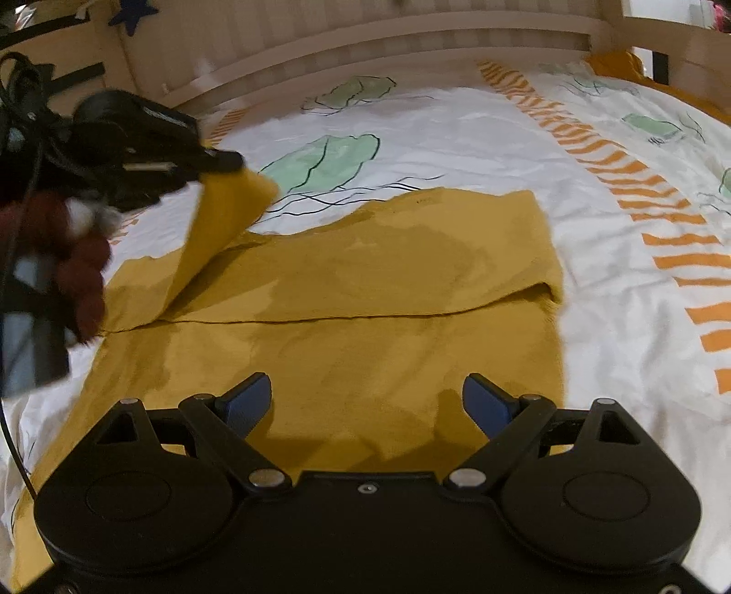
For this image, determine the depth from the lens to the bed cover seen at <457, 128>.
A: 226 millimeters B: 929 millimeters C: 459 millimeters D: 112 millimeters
C
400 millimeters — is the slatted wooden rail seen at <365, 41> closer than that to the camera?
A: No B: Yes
A
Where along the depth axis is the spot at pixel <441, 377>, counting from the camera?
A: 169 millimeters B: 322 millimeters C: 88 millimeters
A
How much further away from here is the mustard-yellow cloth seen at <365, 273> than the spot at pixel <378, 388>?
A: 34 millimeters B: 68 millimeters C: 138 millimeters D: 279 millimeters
B
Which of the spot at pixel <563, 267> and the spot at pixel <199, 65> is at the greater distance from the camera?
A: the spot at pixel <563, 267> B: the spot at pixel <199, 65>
B
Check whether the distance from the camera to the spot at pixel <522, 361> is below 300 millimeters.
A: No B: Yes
B
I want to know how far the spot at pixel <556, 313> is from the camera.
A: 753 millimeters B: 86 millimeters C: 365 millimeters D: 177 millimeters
D
